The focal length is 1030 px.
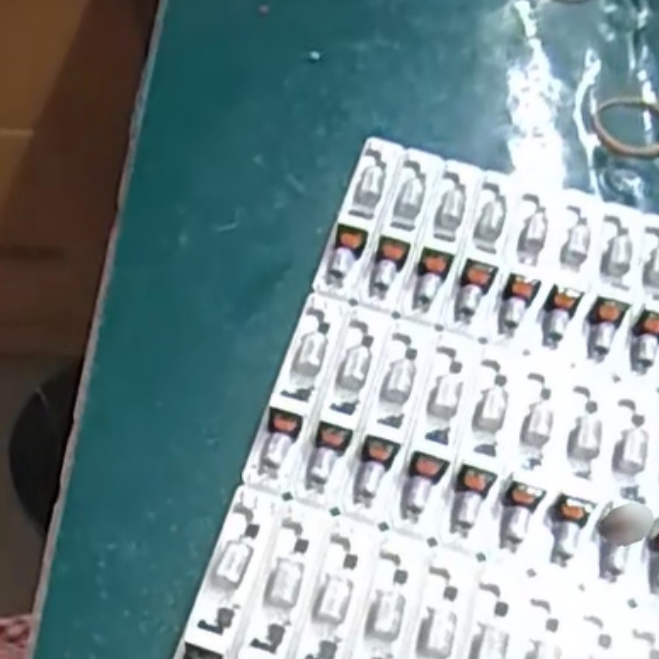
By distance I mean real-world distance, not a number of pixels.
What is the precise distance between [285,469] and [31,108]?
2.030ft

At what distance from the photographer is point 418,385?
0.328m

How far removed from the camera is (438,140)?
393 mm

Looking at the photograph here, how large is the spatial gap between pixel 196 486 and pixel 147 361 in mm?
47

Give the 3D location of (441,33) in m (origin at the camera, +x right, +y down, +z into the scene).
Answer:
(0.045, -0.120, 0.428)

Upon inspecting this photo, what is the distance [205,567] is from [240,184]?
0.474 feet

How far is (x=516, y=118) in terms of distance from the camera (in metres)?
0.401

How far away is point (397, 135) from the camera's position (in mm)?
394

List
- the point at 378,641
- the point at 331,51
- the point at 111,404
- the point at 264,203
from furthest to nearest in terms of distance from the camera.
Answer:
the point at 331,51, the point at 264,203, the point at 111,404, the point at 378,641

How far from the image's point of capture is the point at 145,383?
0.327 m

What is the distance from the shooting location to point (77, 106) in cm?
83.4

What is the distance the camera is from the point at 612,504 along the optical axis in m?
0.314

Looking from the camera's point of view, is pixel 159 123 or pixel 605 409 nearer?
pixel 605 409

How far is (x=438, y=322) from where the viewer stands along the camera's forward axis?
0.347 m

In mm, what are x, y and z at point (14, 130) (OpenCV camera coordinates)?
(-262, -165, 860)

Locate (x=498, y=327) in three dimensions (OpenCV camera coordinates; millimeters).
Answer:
(56, 0, 347)

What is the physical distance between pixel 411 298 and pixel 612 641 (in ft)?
0.414

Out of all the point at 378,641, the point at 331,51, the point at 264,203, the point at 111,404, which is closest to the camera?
the point at 378,641

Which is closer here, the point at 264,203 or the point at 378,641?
the point at 378,641

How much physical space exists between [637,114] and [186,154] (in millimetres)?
173

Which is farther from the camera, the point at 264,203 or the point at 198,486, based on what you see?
the point at 264,203

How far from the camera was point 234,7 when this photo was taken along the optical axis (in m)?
0.427

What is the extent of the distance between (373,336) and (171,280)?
2.79 inches
